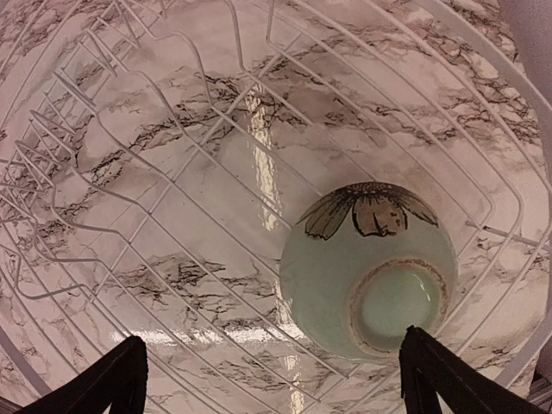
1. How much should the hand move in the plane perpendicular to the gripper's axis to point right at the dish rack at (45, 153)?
left: 22.9 centimetres, then up: 2.9 centimetres
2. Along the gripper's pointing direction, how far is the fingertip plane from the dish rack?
18.0 centimetres
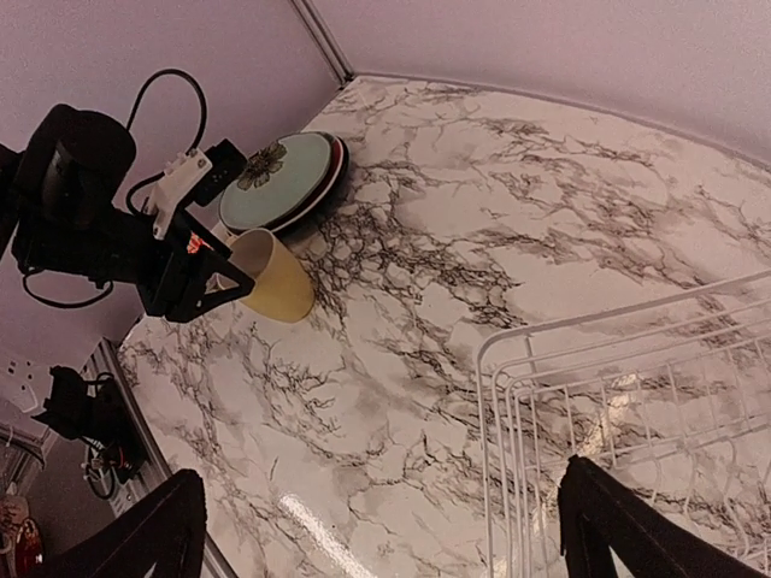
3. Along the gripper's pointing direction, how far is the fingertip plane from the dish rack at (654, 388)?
16.0 centimetres
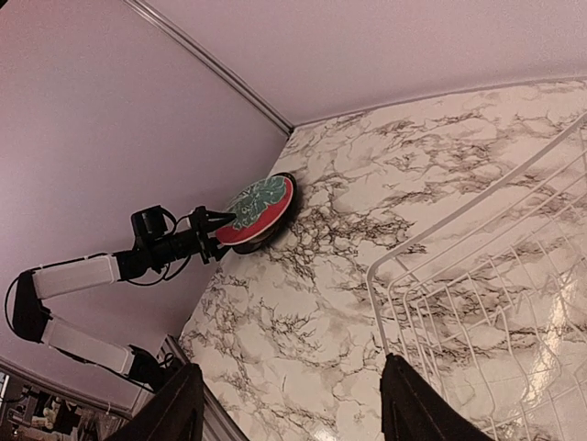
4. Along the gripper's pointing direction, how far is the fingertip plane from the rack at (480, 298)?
17.8 centimetres
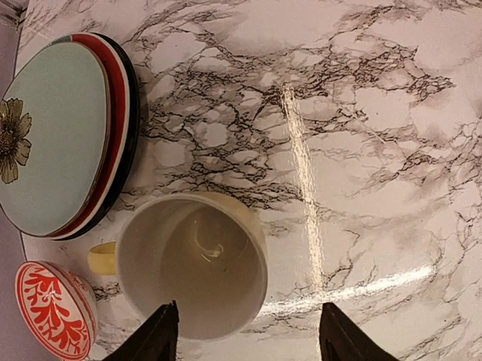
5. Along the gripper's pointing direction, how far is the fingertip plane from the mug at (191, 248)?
10.6 centimetres
